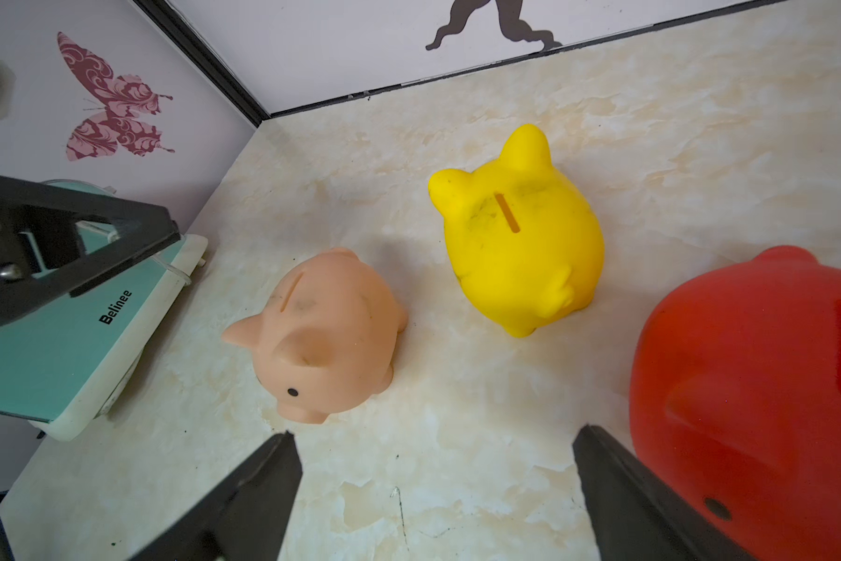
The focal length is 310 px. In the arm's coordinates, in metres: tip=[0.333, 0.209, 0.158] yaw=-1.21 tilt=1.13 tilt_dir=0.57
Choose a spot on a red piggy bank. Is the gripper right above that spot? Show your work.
Red piggy bank: pixel (767, 388)
Where the gripper would land: (529, 482)
Gap right in the picture ≈ 0.101 m
Gap up in the picture ≈ 0.018 m
Picture right, in the arm's axes = (cos(yaw), sin(yaw)) = (cos(-1.21), sin(-1.21)) = (0.353, -0.936)
Picture up, in the arm's axes = (-sin(yaw), cos(yaw)) = (0.936, 0.353)
Move = gap right * picture right + gap up * picture up = 0.101 * (0.353, -0.936) + 0.018 * (0.936, 0.353) = (0.053, -0.088) m
Goal = tip + move = (0.333, 0.209) + (0.053, -0.088) = (0.386, 0.121) m
Distance to move = sqrt(0.053^2 + (-0.088)^2) = 0.103 m
Lined up (within 0.02 m)? 0.103 >= 0.02, so no
